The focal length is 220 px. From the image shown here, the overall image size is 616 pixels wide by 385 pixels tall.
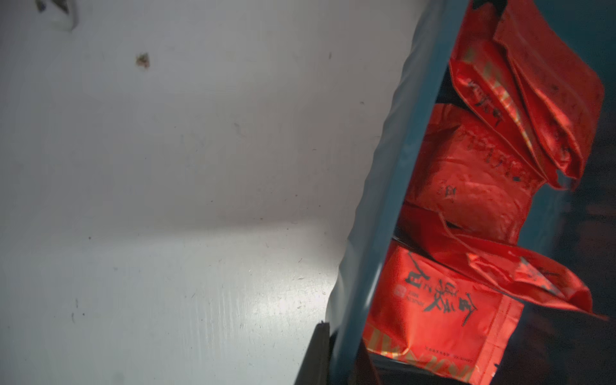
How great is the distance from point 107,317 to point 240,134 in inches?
6.63

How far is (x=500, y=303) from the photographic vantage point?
11.7 centimetres

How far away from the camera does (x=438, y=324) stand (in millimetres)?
113

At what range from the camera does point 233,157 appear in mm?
178

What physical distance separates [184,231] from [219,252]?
1.23 inches

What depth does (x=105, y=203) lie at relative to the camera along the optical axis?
162 mm

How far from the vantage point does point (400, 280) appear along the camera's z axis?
11.0 cm

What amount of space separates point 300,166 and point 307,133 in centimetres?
2.8

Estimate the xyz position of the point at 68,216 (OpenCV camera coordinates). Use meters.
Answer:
(-0.188, 0.009, 0.158)

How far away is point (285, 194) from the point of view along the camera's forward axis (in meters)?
0.187

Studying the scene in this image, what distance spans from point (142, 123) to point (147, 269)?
0.106 metres

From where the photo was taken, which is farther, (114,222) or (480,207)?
(114,222)

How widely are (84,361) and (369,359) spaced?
229mm

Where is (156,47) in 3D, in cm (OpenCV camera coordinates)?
(-12.7, -11.2, 16.3)

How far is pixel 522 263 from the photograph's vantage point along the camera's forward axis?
10.4cm

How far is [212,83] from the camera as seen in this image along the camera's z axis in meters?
0.171

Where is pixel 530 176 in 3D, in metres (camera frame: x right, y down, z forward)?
(0.124, -0.016, 0.129)

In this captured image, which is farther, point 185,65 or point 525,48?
point 185,65

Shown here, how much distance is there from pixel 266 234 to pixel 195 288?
0.070 metres

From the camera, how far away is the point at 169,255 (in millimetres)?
171

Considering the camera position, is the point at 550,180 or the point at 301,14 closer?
the point at 550,180
